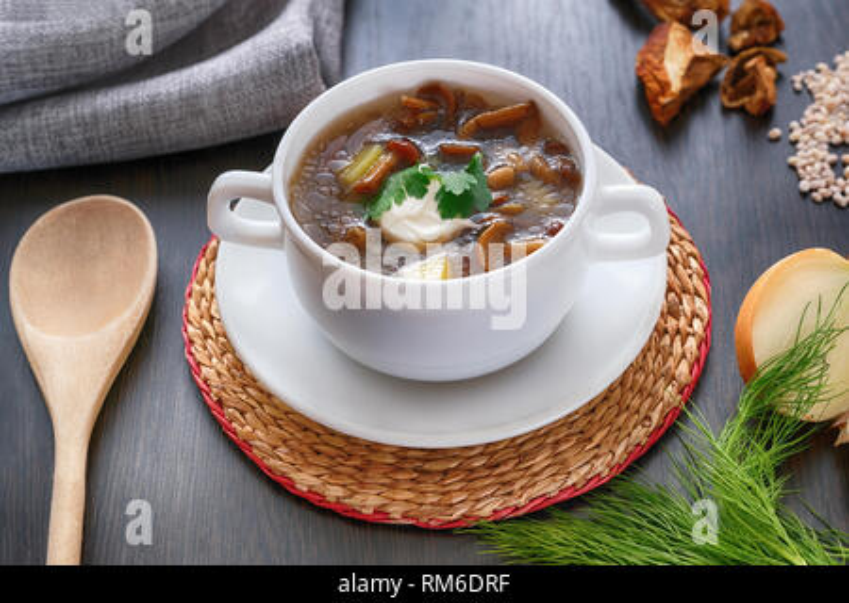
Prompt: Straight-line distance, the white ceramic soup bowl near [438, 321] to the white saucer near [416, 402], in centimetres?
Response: My estimate is 4.6 cm.

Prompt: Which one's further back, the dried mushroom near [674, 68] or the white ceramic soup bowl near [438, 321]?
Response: The dried mushroom sits farther back.

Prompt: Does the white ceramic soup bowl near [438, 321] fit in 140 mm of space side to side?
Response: yes

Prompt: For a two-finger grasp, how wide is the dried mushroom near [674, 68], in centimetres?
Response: Roughly 3.4 cm.

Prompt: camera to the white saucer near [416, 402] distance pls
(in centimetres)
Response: 55.6 cm.

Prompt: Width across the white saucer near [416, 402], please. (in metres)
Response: My estimate is 0.149 m.

